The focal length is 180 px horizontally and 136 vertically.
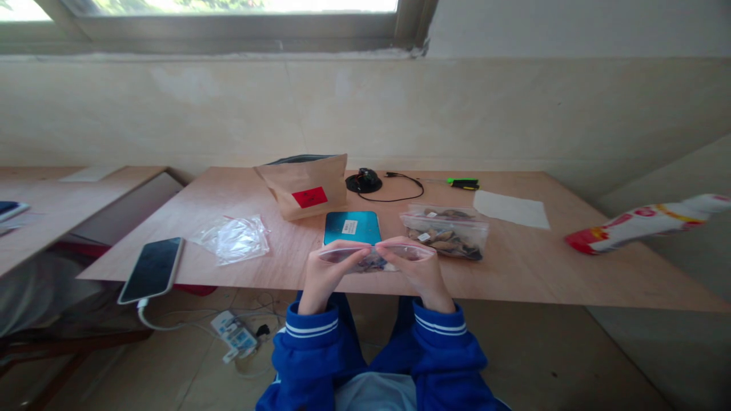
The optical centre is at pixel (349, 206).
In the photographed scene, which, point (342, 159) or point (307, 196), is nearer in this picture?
point (342, 159)

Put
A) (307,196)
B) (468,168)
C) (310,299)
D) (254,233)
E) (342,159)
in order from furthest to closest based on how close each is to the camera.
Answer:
(468,168), (254,233), (307,196), (342,159), (310,299)

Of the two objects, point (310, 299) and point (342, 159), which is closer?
point (310, 299)

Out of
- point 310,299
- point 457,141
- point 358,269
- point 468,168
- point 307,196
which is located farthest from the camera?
point 468,168

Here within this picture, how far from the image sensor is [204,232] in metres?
0.451

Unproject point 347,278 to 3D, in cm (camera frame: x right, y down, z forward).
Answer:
(-0.4, 19.3, 37.0)

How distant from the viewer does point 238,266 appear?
389 mm

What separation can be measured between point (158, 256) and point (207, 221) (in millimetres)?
134

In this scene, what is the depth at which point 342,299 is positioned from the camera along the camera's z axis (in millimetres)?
447

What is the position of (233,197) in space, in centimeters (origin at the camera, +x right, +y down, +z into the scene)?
(-36.1, -4.0, 57.1)

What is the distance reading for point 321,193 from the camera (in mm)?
402

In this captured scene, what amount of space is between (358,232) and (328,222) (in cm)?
8.4

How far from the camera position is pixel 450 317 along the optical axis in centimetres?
23.3

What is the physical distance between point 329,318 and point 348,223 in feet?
0.817

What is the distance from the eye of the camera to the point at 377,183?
58.9 cm

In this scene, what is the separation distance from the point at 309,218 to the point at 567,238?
0.621 meters

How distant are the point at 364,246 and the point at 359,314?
0.752 meters

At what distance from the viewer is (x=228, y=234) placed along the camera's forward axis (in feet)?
1.463

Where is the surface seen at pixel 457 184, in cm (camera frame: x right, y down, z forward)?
(34.9, -9.6, 58.5)

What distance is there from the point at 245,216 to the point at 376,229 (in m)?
0.356

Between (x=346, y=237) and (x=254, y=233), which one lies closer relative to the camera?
(x=346, y=237)

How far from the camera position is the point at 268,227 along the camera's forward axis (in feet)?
1.554

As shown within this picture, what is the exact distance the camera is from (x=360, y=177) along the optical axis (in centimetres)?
59.0
